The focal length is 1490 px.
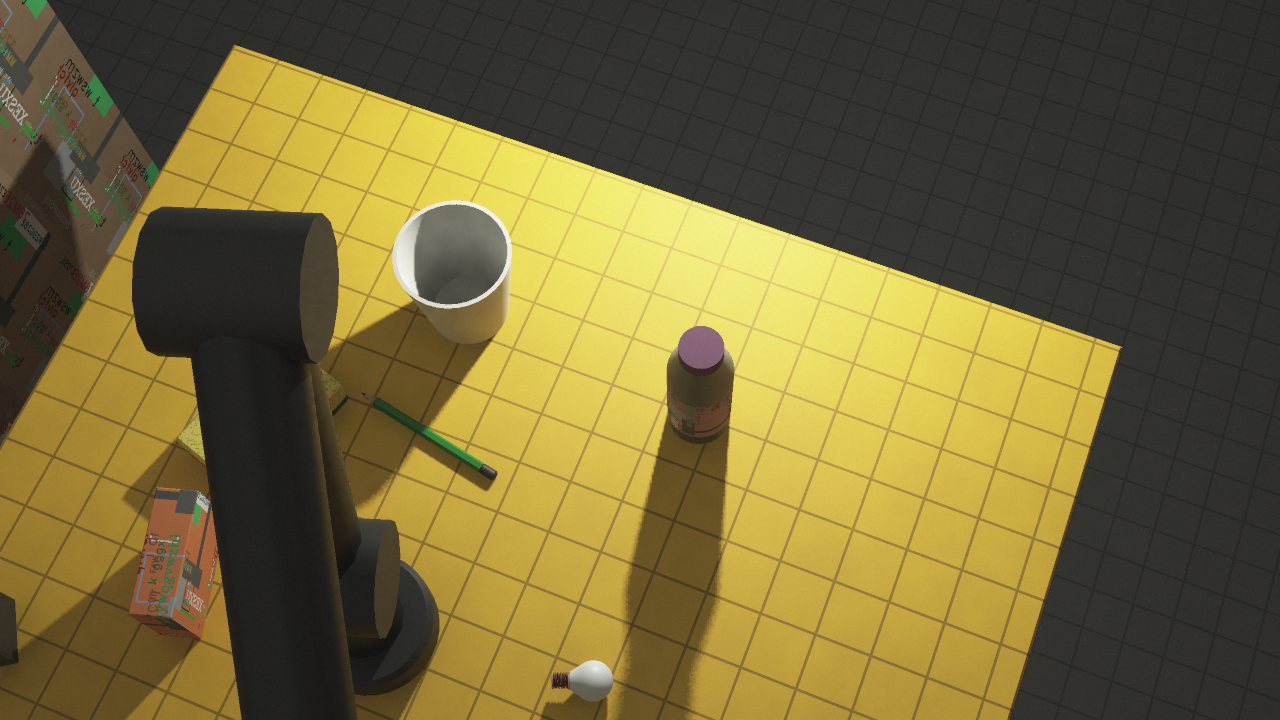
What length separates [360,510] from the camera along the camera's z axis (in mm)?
1057

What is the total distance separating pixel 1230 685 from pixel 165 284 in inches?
54.12

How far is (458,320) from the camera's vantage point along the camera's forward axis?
104.1 centimetres

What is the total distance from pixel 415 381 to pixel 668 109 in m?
0.946

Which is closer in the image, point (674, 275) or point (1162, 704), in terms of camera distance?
point (674, 275)

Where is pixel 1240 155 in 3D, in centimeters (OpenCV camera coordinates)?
(76.8, -26.1, 190.3)

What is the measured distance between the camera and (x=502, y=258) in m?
1.064

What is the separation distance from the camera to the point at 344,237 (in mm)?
1138

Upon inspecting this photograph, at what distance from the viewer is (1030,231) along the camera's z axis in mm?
1870

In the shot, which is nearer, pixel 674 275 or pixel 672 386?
pixel 672 386

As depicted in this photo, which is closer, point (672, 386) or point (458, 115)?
point (672, 386)

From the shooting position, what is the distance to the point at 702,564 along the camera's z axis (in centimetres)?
103.6

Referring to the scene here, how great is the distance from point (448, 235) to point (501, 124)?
903 millimetres

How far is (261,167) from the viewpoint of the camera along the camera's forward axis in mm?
1163

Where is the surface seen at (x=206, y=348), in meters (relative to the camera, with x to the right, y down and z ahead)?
(-0.198, -0.005, 0.678)

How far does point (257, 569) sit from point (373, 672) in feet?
1.036

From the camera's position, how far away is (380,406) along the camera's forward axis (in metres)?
1.078
